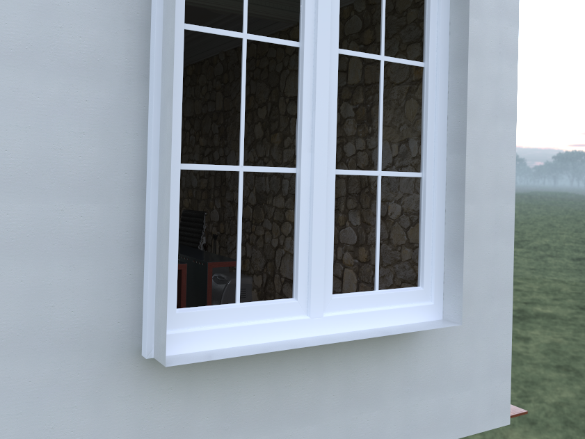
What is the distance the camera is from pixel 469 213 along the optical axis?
11.1 ft

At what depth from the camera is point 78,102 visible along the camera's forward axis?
7.40 feet

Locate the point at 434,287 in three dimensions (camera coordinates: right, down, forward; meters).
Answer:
(0.70, 0.34, 3.09)

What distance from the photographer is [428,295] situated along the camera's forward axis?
310 cm

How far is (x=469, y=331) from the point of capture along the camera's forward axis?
344 cm

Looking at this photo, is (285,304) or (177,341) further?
(285,304)

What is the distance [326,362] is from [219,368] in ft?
1.82

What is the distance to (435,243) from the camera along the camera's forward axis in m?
3.08

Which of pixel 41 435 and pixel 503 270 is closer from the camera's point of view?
pixel 41 435

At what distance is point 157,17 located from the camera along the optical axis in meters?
2.25

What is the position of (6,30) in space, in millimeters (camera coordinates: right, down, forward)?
(-1004, -663, 2107)

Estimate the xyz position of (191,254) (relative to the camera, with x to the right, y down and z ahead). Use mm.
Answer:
(-823, 282, 5051)

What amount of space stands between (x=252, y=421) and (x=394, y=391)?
0.80 m

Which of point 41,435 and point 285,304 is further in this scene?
point 285,304

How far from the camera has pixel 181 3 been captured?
7.58ft

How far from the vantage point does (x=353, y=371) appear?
3.03m

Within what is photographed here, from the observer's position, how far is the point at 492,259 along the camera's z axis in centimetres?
351

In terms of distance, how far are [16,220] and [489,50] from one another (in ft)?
8.51

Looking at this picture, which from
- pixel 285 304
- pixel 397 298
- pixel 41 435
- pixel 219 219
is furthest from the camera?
pixel 219 219

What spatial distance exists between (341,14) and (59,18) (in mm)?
3135

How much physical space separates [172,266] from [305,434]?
1096 mm

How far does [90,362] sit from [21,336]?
28 cm

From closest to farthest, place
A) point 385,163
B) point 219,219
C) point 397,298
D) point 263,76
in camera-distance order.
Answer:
point 397,298 → point 385,163 → point 263,76 → point 219,219
